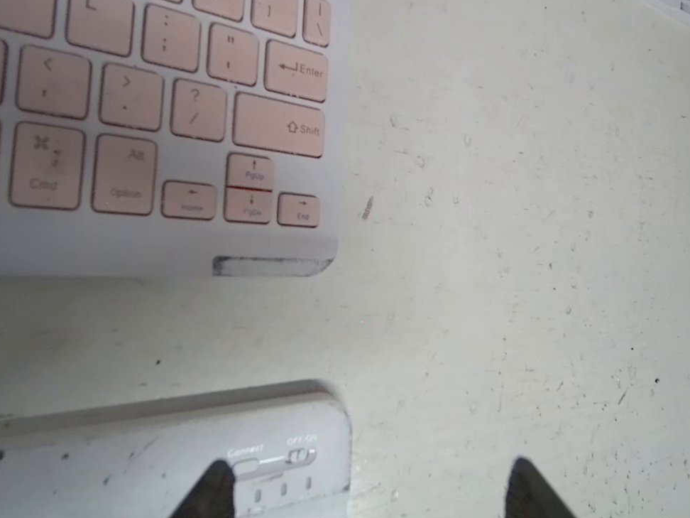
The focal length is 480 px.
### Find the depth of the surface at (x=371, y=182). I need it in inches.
6.6 in

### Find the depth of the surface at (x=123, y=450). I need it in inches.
4.9 in

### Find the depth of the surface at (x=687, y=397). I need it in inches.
11.6 in

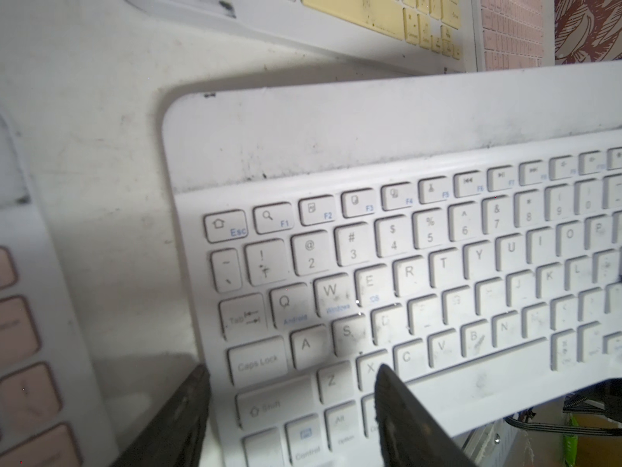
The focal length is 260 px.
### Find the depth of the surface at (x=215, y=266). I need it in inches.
3.3 in

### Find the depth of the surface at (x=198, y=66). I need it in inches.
3.5 in

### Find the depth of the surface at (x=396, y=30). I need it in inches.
6.4 in

